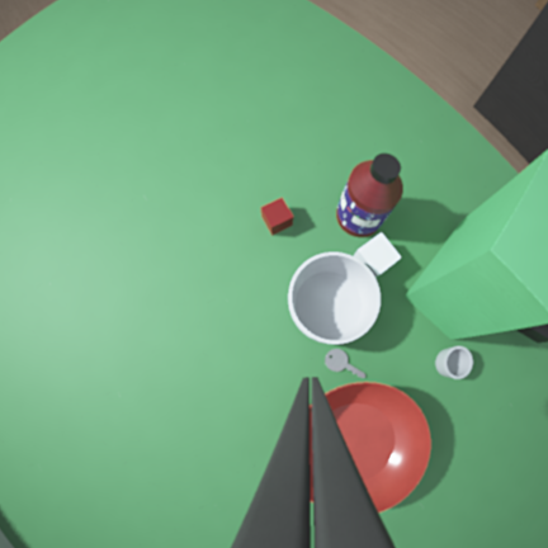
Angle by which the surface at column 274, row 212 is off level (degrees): 0
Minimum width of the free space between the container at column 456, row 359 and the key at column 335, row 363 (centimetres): 9.6
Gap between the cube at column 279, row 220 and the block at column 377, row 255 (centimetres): 8.7
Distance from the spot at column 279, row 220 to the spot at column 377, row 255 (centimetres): 12.4
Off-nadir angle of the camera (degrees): 14
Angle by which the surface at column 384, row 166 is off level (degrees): 0
